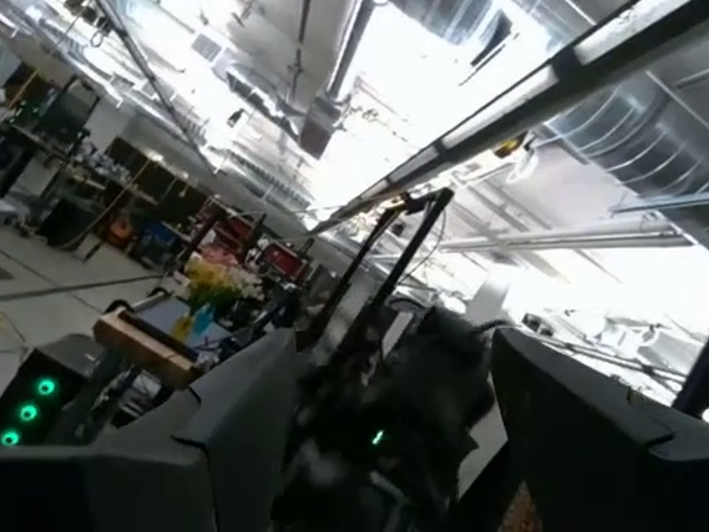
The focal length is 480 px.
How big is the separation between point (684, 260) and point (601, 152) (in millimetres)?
1468

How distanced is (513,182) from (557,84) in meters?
2.407

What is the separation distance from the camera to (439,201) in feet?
5.896

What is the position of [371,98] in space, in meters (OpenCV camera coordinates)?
(0.144, -1.428, 4.079)

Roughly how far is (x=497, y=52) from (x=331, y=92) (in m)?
2.165

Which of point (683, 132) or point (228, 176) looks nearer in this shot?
point (683, 132)

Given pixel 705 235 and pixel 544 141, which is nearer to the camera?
pixel 705 235

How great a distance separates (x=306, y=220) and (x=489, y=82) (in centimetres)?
350.3

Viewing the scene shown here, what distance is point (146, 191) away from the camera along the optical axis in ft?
17.929

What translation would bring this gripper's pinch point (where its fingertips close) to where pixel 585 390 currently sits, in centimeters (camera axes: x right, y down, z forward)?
(2.6, 0.0, -3.5)

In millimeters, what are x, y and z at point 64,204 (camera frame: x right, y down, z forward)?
(-3143, -664, 5154)

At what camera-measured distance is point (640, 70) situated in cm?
142.5

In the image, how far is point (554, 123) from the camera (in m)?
2.418

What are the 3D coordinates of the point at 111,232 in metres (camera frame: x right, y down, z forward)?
(-2.769, -0.379, 5.436)

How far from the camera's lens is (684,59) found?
2178mm

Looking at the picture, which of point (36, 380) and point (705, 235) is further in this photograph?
point (705, 235)

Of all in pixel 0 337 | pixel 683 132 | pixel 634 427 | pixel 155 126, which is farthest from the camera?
pixel 155 126

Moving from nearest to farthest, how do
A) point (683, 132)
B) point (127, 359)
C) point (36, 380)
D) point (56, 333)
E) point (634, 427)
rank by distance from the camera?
1. point (634, 427)
2. point (127, 359)
3. point (36, 380)
4. point (683, 132)
5. point (56, 333)

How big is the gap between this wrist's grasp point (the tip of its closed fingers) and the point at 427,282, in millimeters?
5436

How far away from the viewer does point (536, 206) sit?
4188 millimetres

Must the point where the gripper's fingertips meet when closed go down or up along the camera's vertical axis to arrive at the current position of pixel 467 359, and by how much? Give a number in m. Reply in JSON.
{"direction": "down", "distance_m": 0.051}

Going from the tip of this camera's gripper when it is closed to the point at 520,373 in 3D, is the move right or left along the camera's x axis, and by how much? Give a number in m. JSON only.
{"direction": "right", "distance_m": 0.021}

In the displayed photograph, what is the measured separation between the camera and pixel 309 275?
5.375 meters

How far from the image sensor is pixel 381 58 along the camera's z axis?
3.519m

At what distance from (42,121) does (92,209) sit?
990mm

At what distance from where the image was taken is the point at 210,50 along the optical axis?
491.6 centimetres

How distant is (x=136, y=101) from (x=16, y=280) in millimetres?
2495
